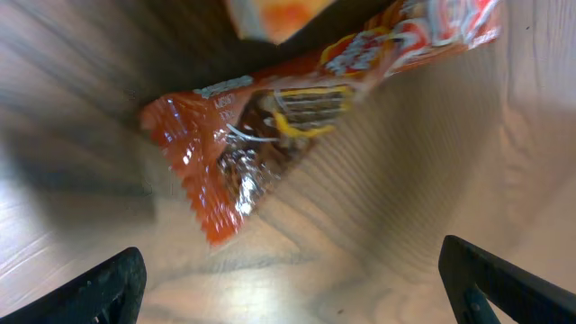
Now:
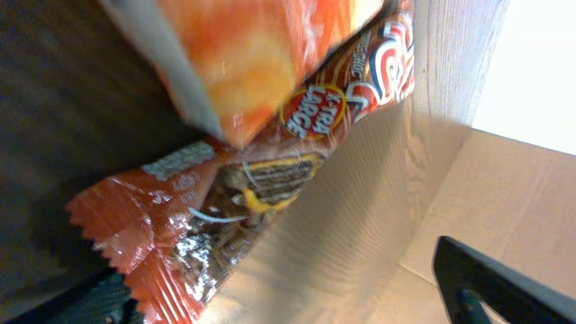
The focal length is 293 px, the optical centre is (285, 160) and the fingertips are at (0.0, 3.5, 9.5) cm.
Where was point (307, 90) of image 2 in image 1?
[354, 36]
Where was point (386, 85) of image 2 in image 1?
[445, 23]
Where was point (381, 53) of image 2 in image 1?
out of view
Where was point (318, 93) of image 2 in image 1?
[365, 37]
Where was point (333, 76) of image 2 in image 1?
[382, 20]
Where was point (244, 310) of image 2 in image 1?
[300, 254]
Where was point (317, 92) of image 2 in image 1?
[364, 36]
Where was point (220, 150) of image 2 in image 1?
[258, 80]
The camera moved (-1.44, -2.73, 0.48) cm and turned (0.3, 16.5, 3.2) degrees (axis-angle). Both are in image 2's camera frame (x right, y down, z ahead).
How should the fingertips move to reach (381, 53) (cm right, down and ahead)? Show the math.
Same point in image 1: out of view, so can't triangulate
Depth: about 12.6 cm
Right of the camera = (x - centre x) * depth / focal length = (381 - 285) * 12.6 / 293 = 4.1 cm
Down from the camera = (y - centre y) * depth / focal length = (53 - 160) * 12.6 / 293 = -4.6 cm
Offset = (right, down, depth) - fingertips = (4.1, -4.6, 12.6) - (0.0, 3.5, 9.5) = (4.1, -8.1, 3.1) cm
Between the fingers? no
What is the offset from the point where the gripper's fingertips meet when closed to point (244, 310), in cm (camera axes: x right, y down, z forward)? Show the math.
Same point in image 1: (300, 254)
Lens distortion: small
With the camera's turn undone = (300, 254) rotated by (-0.3, -16.5, -3.2) degrees = (220, 259)
Parallax in y = 259 - 310 = -51 px
Pixels from centre = 259 - 160 = 99 px
Depth = (focal length * move down - pixels from centre * move ahead) / parallax = (293 * (-2.73) - 99 * 0.48) / (-51) = (-799.89 - 47.52) / (-51) = -847.41 / (-51) = 16.6 cm
Right of the camera = (x - centre x) * depth / focal length = (244 - 285) * 16.6 / 293 = -2.3 cm
Down from the camera = (y - centre y) * depth / focal length = (310 - 160) * 16.6 / 293 = 8.5 cm
Offset = (right, down, depth) - fingertips = (-2.3, 8.5, 16.6) - (0.0, 3.5, 9.5) = (-2.3, 5.0, 7.1) cm
Between the fingers? no
